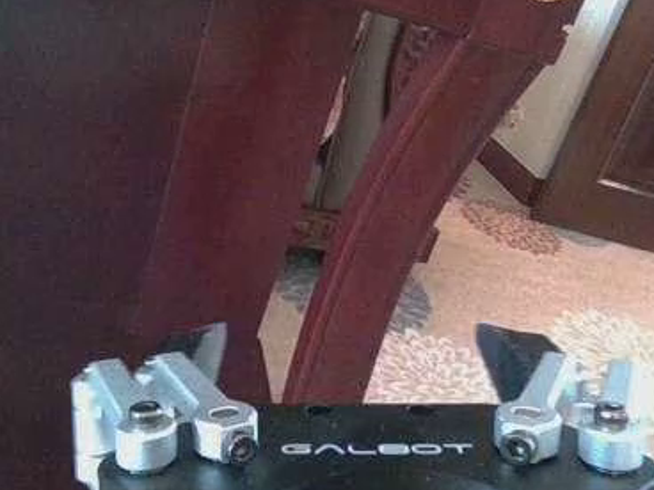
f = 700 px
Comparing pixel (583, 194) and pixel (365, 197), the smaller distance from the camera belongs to pixel (365, 197).
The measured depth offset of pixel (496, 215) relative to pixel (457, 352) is 0.67 metres.
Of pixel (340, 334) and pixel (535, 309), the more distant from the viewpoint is pixel (535, 309).
